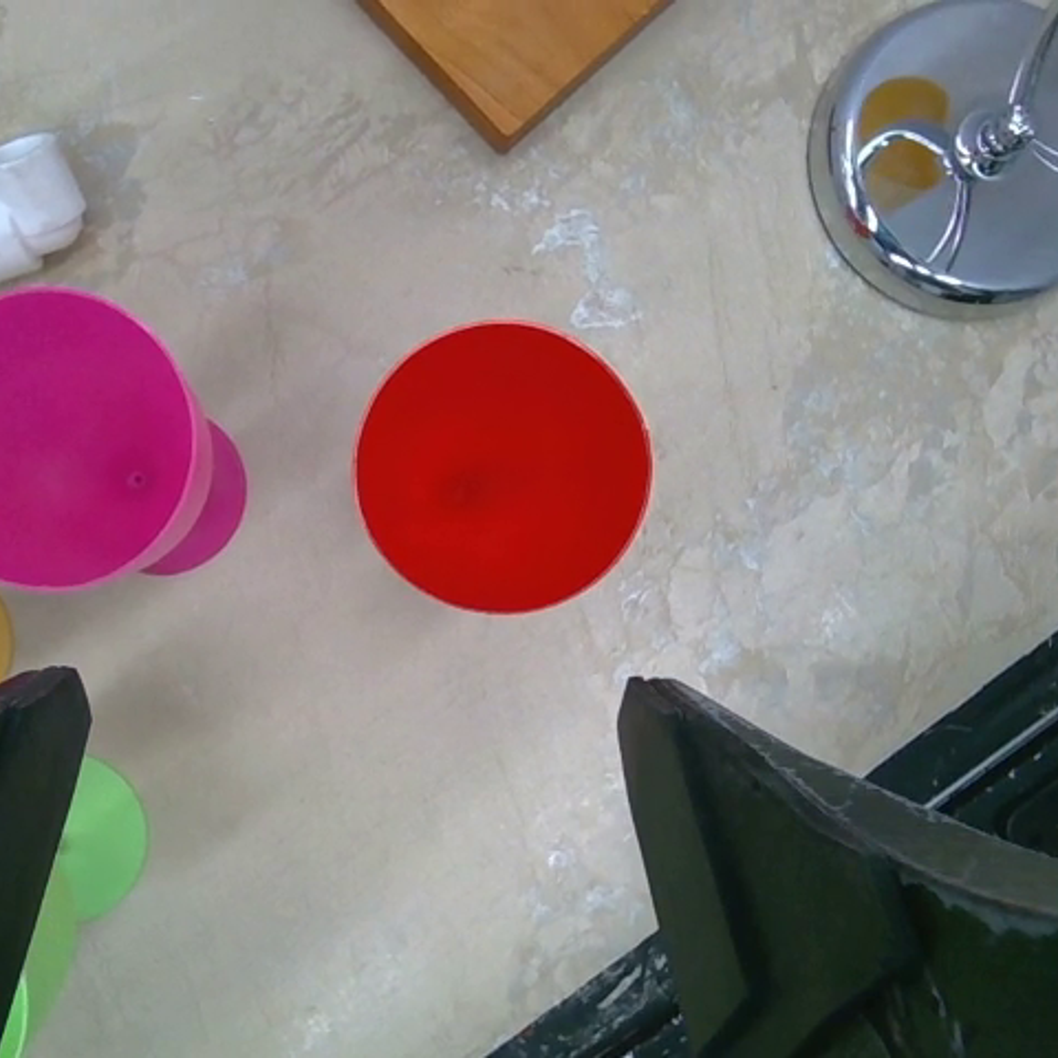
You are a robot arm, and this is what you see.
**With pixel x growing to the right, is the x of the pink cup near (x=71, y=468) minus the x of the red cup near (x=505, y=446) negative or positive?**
Negative

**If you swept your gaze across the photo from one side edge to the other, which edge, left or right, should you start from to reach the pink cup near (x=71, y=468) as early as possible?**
Left

